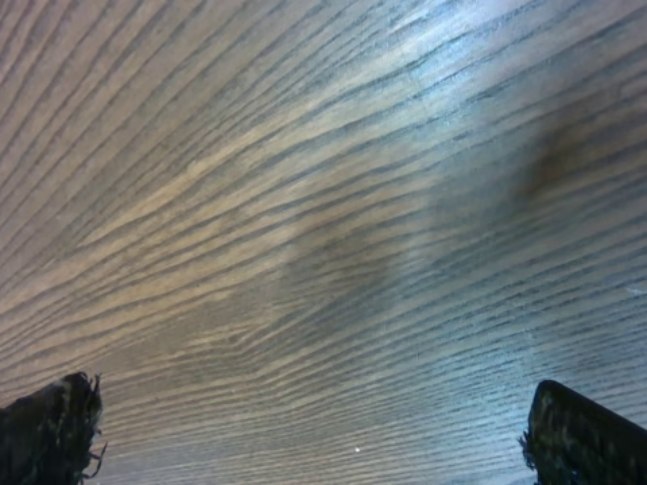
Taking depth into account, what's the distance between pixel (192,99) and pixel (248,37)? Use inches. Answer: 1.3 inches
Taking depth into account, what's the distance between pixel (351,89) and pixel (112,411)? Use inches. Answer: 8.9 inches
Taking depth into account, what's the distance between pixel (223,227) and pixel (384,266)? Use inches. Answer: 2.7 inches
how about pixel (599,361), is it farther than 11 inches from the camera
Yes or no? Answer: no
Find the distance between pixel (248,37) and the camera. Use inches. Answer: 6.0 inches
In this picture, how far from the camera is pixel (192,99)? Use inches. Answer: 6.6 inches
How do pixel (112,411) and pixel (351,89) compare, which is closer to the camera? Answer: pixel (351,89)
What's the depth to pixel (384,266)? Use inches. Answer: 6.3 inches
